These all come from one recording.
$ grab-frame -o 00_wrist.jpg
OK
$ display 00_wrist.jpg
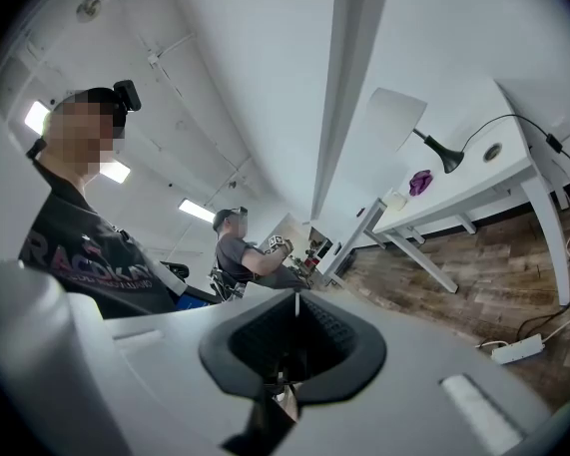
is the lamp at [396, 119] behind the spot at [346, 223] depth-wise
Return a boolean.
False

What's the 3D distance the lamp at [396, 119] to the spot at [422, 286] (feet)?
Around 4.4 feet.

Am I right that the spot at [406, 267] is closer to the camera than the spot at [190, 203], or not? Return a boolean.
True

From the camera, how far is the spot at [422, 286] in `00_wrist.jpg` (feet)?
Around 3.1 feet.

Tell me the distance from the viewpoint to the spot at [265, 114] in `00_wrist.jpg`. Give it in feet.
Around 4.3 feet.

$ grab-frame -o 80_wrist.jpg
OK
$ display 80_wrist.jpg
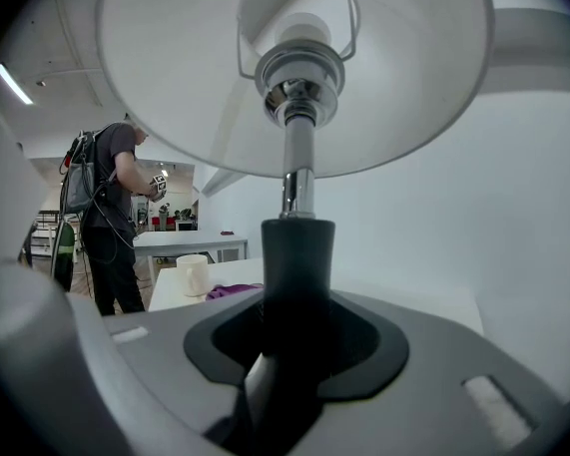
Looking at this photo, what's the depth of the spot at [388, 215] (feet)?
Around 1.2 feet.

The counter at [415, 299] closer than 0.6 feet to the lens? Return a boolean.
False

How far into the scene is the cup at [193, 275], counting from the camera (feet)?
Around 1.1 feet.

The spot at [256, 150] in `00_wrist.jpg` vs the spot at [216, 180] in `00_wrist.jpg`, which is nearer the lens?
The spot at [256, 150] in `00_wrist.jpg`.

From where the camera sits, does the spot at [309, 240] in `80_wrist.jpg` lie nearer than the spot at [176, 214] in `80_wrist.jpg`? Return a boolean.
True

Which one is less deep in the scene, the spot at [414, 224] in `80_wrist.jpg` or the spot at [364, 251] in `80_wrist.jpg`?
The spot at [414, 224] in `80_wrist.jpg`.

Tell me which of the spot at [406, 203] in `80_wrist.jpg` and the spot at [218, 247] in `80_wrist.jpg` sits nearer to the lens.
The spot at [406, 203] in `80_wrist.jpg`.

